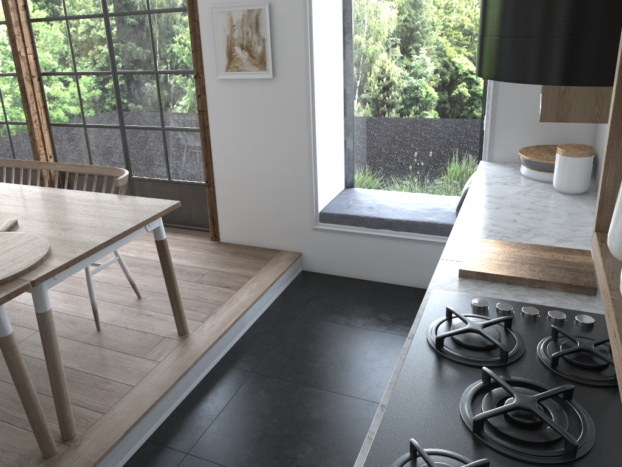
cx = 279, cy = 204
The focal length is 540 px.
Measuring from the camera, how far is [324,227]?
3726 millimetres

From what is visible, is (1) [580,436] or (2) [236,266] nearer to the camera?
(1) [580,436]

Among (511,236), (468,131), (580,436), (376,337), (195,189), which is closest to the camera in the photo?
(580,436)

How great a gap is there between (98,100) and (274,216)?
1822 mm

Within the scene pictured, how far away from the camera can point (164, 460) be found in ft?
7.45

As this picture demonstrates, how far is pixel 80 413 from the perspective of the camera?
7.78 feet

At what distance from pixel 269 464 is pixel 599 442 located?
1.46 metres

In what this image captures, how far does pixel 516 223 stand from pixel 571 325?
0.79m

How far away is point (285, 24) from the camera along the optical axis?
3387 millimetres

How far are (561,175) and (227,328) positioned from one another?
186cm

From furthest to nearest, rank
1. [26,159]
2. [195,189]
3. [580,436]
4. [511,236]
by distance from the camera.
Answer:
[26,159]
[195,189]
[511,236]
[580,436]

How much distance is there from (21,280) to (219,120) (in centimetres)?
212

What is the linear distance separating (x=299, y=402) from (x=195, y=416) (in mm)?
493

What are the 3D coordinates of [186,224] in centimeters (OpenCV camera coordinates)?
(-77, 16, 443)

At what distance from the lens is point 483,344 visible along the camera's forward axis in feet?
4.52

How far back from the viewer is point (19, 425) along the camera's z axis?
2318 mm

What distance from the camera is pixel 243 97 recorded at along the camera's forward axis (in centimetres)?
368

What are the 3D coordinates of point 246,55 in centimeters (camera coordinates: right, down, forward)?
(-23, -98, 355)

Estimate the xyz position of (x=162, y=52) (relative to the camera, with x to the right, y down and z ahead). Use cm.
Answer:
(-88, -113, 401)

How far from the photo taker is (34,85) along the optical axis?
15.0 feet

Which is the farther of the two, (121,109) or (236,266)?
(121,109)

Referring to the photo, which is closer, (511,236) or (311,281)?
(511,236)

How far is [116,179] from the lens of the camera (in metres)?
2.99
